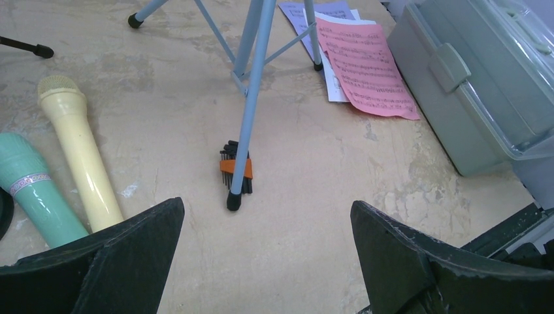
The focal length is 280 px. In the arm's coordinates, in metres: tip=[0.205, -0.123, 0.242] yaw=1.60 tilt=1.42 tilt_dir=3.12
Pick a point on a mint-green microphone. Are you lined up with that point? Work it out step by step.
Mint-green microphone: at (32, 190)
Where the gripper would land, going straight down: (212, 279)
Gap right in the picture ≈ -0.197 m
Gap up in the picture ≈ 0.069 m
Picture right, in the arm's axes = (cos(yaw), sin(yaw)) = (cos(1.60), sin(1.60)) = (-0.029, 1.000)
Picture up, in the arm's axes = (-sin(yaw), cos(yaw)) = (-1.000, -0.029)
Move = gap right · picture right + gap up · picture up = -0.197 · (-0.029, 1.000) + 0.069 · (-1.000, -0.029) = (-0.063, -0.199) m
Goal = tip + move = (0.205, -0.123) + (-0.063, -0.199) = (0.142, -0.322) m
Length of the move = √((-0.063)² + (-0.199)²) = 0.209 m
Lined up (within 0.02 m)? 0.209 ≥ 0.02, so no
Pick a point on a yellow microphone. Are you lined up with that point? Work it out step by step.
Yellow microphone: at (78, 157)
Where the gripper would land, going straight down: (212, 279)
Gap right in the picture ≈ -0.172 m
Gap up in the picture ≈ 0.115 m
Picture right, in the arm's axes = (cos(yaw), sin(yaw)) = (cos(1.60), sin(1.60)) = (-0.029, 1.000)
Picture up, in the arm's axes = (-sin(yaw), cos(yaw)) = (-1.000, -0.029)
Move = gap right · picture right + gap up · picture up = -0.172 · (-0.029, 1.000) + 0.115 · (-1.000, -0.029) = (-0.110, -0.175) m
Goal = tip + move = (0.205, -0.123) + (-0.110, -0.175) = (0.095, -0.298) m
Length of the move = √((-0.110)² + (-0.175)²) = 0.207 m
Lined up (within 0.02 m)? 0.207 ≥ 0.02, so no
